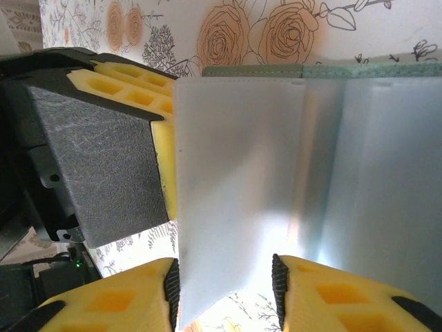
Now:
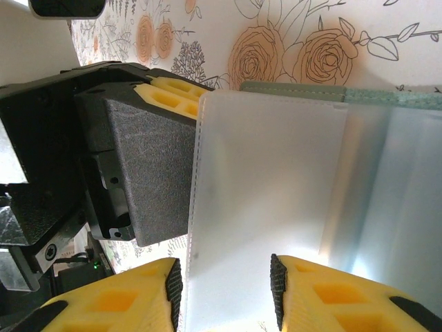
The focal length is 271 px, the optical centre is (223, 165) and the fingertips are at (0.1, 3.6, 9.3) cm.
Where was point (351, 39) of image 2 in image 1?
[312, 11]
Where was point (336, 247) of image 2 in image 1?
[303, 232]
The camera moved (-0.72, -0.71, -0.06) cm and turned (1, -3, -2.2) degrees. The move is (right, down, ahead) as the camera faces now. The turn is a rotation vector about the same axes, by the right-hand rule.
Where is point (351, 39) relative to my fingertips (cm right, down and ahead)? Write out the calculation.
Same point in image 1: (312, 11)
Lens distortion: small
With the camera's turn undone = (312, 11) rotated by (-1, 3, 2.2) degrees = (333, 18)
Shift in y = 18 - 39 = -21 px
Pixels from centre = 18 - 165 = -147 px
Depth = (focal length * move down - pixels from centre * move ahead) / shift = (271 * (-0.71) - (-147) * (-0.06)) / (-21) = (-192.41 - 8.82) / (-21) = -201.23 / (-21) = 9.6 cm
Right of the camera = (x - centre x) * depth / focal length = (351 - 223) * 9.6 / 271 = 4.5 cm
Down from the camera = (y - centre y) * depth / focal length = (39 - 165) * 9.6 / 271 = -4.5 cm
From the fingertips = (right, down, depth) - fingertips = (4.5, -4.5, 9.6) - (0.1, 3.6, 9.3) = (4.4, -8.1, 0.3) cm
Between the fingers? no
